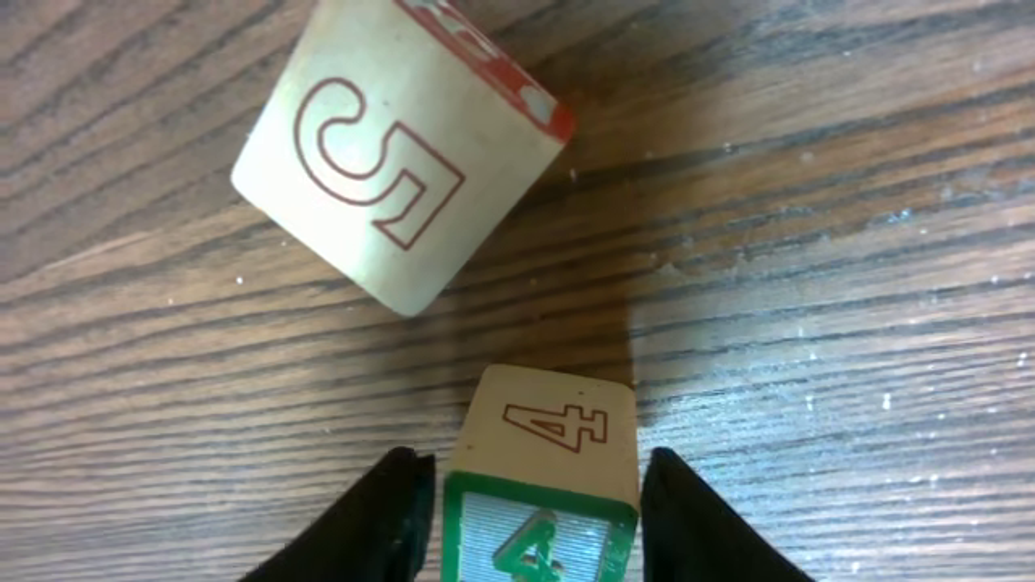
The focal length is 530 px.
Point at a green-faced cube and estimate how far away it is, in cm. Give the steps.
Position in the image: (544, 474)
Endpoints: (448, 472), (637, 478)
Span in pixels = √((637 - 448)² + (478 - 472)²) = 189 px
Actual span ≈ 3.0 cm
Distance from the camera = focal length × actual span / span in pixels = 530 × 3.0 / 189 = 8.4 cm
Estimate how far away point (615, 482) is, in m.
0.08
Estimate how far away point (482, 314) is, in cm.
10.1
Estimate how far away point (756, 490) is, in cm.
10.8
